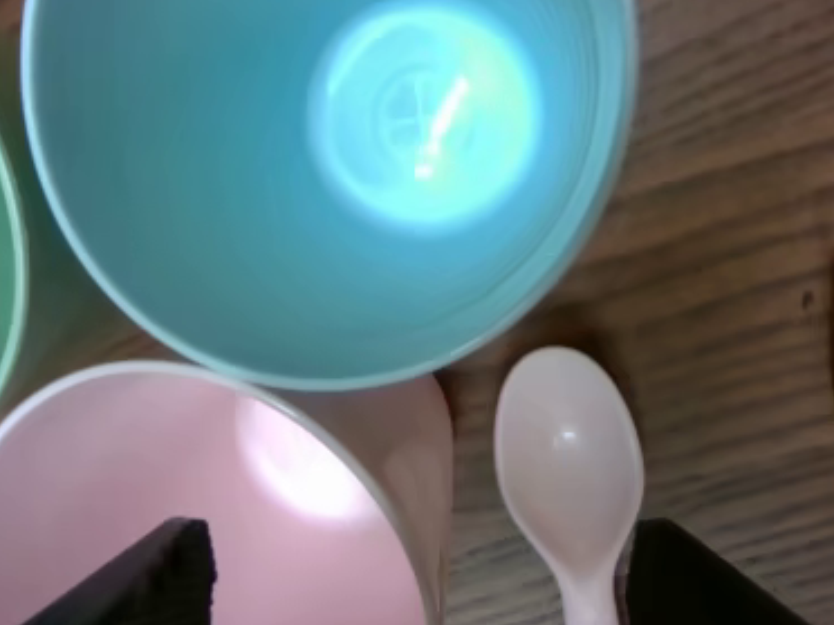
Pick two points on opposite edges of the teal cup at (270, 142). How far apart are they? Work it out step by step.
Real span ≈ 7.5 cm
Edge pixels: (32, 142), (624, 142)
Apparent span = 624 − 32 = 592 px
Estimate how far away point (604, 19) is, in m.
0.08
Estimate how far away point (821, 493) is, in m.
0.16
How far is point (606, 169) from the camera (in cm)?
8.3
